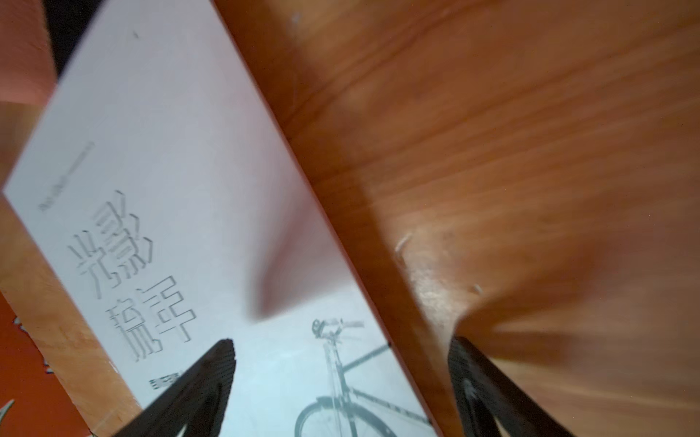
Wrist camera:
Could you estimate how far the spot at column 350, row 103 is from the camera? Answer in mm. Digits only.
89
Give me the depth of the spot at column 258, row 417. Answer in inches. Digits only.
5.7
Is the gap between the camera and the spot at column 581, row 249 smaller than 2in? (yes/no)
no
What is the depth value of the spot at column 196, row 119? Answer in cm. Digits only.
10.1
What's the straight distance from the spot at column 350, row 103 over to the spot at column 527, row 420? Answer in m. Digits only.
0.098
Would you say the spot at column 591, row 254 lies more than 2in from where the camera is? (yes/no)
yes
